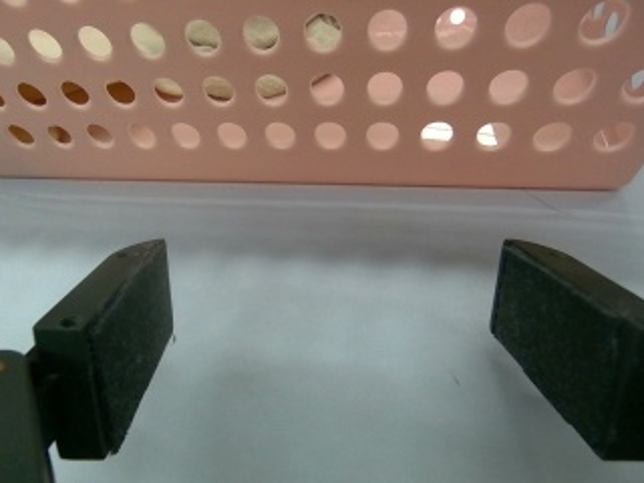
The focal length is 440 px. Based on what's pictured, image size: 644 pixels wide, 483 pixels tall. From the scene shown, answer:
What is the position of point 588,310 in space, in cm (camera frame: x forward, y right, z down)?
(6.6, 3.9, 1.0)

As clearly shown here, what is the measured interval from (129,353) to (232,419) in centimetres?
4.1

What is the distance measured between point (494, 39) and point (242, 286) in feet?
0.289

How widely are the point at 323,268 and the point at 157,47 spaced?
7.4cm

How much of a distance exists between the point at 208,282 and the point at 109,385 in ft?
0.211

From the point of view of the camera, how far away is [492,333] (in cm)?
11.0

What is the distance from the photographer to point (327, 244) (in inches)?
5.18

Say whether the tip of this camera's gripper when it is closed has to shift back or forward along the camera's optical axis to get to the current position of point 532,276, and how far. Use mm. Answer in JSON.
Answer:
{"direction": "back", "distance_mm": 34}

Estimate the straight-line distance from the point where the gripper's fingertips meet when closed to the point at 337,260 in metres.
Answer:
0.015

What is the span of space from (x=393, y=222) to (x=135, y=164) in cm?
8.8

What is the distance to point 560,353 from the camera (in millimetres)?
72

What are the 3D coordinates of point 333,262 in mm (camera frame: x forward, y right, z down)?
(127, 3, 6)

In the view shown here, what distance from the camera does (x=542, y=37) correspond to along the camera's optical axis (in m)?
0.099

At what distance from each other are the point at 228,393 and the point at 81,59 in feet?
0.316

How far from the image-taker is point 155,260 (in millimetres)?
81

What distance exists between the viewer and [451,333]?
11.1cm

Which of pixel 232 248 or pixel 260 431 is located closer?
pixel 260 431

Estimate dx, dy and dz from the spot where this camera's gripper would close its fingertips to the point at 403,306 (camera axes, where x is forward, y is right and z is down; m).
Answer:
(0.004, 0.019, 0.011)

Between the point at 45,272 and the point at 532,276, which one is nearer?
the point at 532,276

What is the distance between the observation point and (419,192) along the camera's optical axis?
5.58 inches

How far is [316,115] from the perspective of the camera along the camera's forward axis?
4.81 inches

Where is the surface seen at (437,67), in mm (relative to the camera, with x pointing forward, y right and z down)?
(107, 28, -42)

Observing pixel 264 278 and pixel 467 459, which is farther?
pixel 264 278

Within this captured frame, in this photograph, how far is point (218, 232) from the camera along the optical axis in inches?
5.41

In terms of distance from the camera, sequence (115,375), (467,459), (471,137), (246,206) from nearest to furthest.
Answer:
(115,375) < (467,459) < (471,137) < (246,206)

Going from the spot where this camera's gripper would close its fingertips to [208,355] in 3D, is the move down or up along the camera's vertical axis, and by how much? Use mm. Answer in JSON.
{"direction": "down", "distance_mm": 23}

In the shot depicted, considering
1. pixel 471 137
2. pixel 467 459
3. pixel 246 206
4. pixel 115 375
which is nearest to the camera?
pixel 115 375
